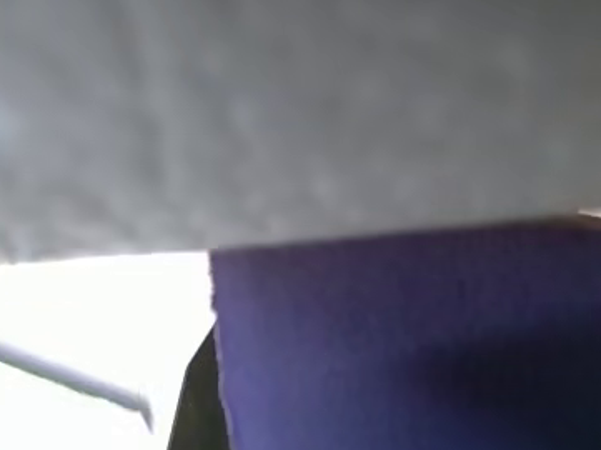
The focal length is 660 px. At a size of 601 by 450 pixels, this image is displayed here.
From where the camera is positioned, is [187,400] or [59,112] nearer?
[59,112]

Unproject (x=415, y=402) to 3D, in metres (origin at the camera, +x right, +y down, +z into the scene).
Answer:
(0.011, 0.016, 0.062)

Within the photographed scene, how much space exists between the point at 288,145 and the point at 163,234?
1.4 cm

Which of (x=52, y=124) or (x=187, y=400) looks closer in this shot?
(x=52, y=124)

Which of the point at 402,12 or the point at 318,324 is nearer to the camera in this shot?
the point at 402,12

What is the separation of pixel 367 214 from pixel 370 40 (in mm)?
17

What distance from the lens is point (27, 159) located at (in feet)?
0.16

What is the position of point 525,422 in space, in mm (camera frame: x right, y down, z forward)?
(21, 19, 63)

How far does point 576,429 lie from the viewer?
0.204 feet

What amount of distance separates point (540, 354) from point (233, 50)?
0.131ft

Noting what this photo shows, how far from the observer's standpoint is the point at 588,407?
0.203ft

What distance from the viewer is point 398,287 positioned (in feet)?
0.20

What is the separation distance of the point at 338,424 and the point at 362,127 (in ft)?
0.10

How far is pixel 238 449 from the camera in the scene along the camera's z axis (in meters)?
0.07

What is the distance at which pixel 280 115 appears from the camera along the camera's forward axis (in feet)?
0.16

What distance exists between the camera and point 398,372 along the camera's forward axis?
0.06 metres

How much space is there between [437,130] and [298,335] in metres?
0.02

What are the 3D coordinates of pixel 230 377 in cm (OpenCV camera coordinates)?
(-0.7, 1.4, 6.3)

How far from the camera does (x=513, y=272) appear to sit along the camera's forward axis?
0.06 metres

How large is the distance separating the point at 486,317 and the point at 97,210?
3.5cm

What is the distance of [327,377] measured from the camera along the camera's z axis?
62 millimetres
